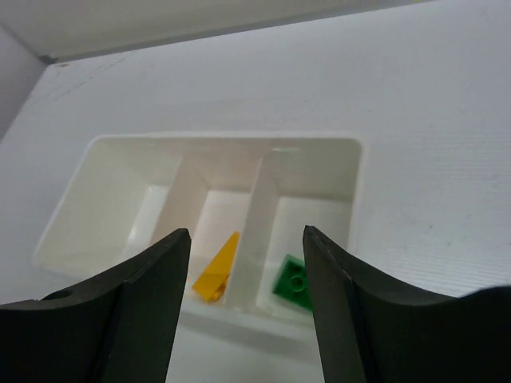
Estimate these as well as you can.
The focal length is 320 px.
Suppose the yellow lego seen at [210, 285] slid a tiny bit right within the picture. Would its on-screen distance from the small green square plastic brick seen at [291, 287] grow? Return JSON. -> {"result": "no"}
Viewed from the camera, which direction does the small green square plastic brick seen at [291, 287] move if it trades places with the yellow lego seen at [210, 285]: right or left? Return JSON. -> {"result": "left"}
